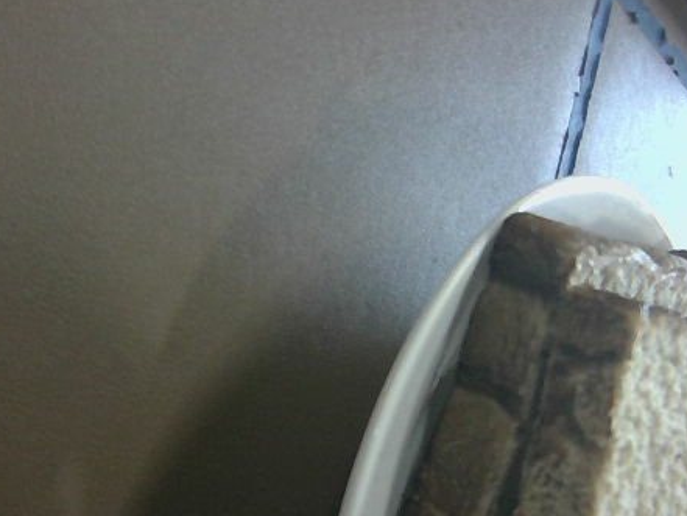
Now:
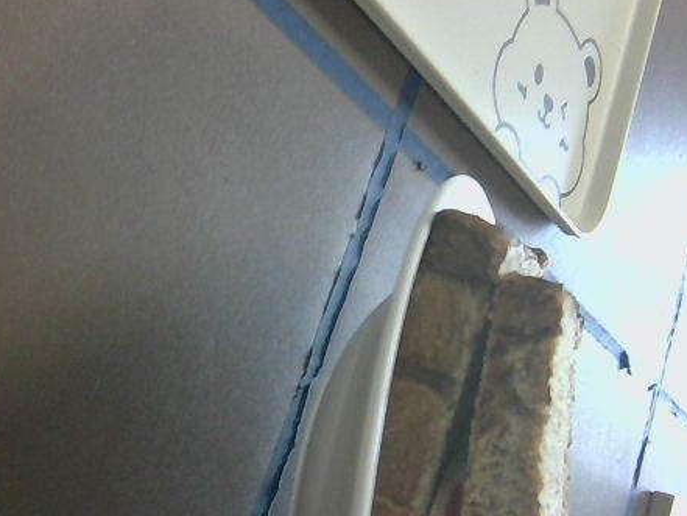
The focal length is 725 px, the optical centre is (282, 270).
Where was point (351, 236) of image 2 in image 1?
[575, 95]
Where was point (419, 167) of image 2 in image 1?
[633, 19]
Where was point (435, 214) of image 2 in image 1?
moved
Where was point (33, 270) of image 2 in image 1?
[286, 119]
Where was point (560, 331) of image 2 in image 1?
moved
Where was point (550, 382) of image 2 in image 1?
moved
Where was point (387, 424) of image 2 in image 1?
moved
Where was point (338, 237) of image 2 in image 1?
[564, 97]
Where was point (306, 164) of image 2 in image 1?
[529, 9]
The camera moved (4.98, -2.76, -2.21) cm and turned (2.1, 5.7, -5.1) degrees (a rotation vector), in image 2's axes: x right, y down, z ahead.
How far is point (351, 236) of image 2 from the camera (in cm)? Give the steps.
Same point in image 1: (575, 95)
Lens distortion: small
With the camera's turn undone = (575, 95) rotated by (-2.1, -5.7, 5.1) degrees = (505, 151)
Shift in x = 505 - 351 = 154 px
Pixels from centre = 505 - 282 = 223 px
Depth = (focal length · move right - pixels from centre · move ahead) / shift = (725 · 4.98 - 223 · (-2.21)) / 154 = (3610.5 - (-492.83)) / 154 = 4103.33 / 154 = 26.6 cm
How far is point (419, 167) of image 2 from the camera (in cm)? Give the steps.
Same point in image 1: (633, 19)
Lens distortion: small
With the camera's turn undone = (633, 19) rotated by (-2.1, -5.7, 5.1) degrees = (563, 86)
Shift in x = 563 - 419 = 144 px
Pixels from centre = 563 - 282 = 281 px
Depth = (focal length · move right - pixels from centre · move ahead) / shift = (725 · 4.98 - 281 · (-2.21)) / 144 = (3610.5 - (-621.01)) / 144 = 4231.51 / 144 = 29.4 cm
